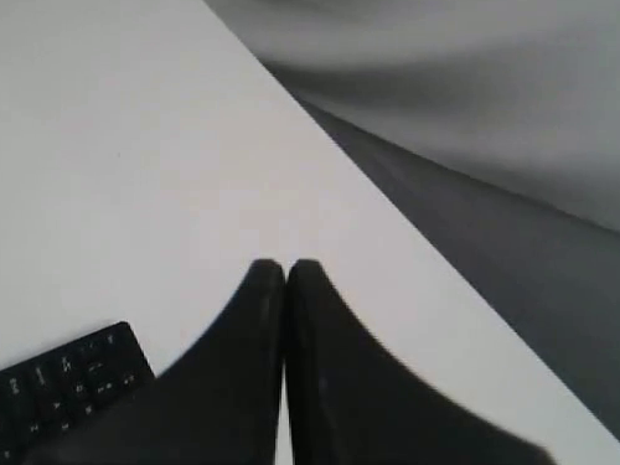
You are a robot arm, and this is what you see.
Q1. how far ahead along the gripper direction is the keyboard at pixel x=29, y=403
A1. I'd say 27cm.

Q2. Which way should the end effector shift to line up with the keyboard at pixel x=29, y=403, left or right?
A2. Left!

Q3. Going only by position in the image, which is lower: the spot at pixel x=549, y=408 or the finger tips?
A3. In the image, the spot at pixel x=549, y=408 appears lower than the finger tips.

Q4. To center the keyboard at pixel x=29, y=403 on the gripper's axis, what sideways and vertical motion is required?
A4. Move the gripper 18cm left and 25cm down.

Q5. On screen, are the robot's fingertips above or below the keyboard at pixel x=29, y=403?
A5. The robot's fingertips appear above the keyboard at pixel x=29, y=403 in the photo.

